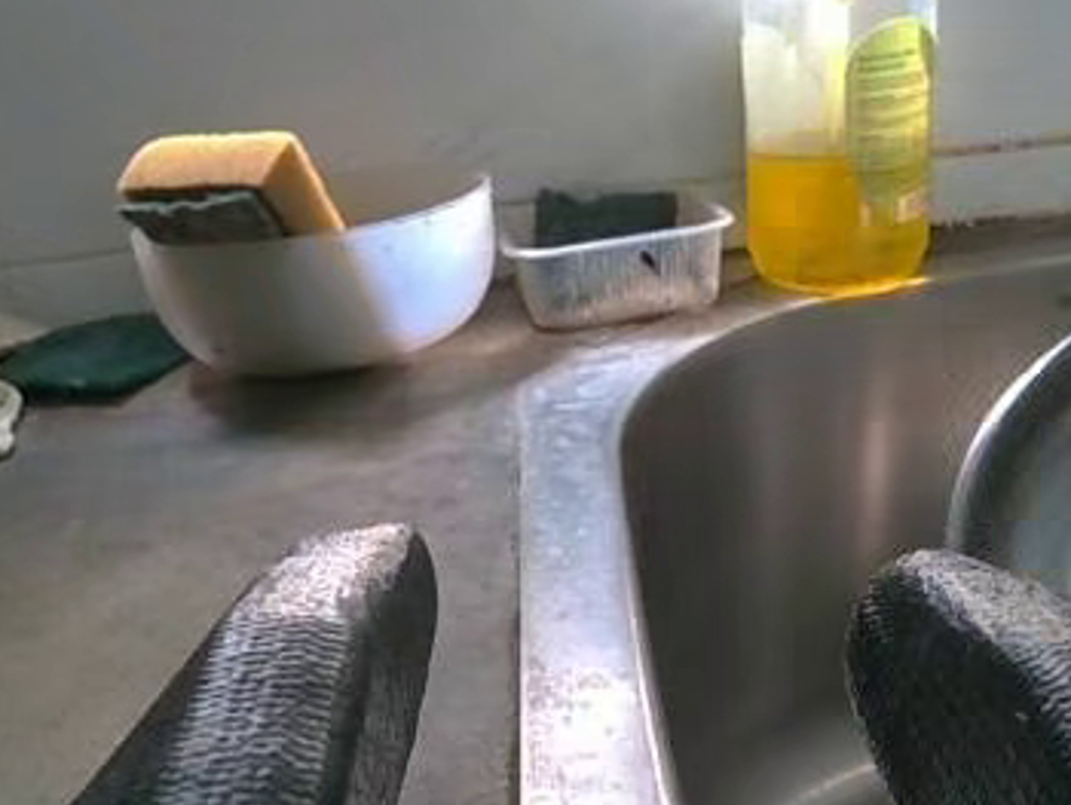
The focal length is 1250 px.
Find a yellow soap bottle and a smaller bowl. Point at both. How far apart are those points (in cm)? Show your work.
Yellow soap bottle: at (839, 50), depth ≈ 46.5 cm
Smaller bowl: at (362, 295), depth ≈ 44.5 cm
Gap across the image ≈ 19.9 cm
Depth gap = 46.5 - 44.5 = 2.0 cm
Distance = √(gap across the image² + depth gap²) = √(19.9² + 2.0²) = 20.0 cm
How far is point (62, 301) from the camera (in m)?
0.573
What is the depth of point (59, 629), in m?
0.307
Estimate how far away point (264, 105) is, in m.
0.540
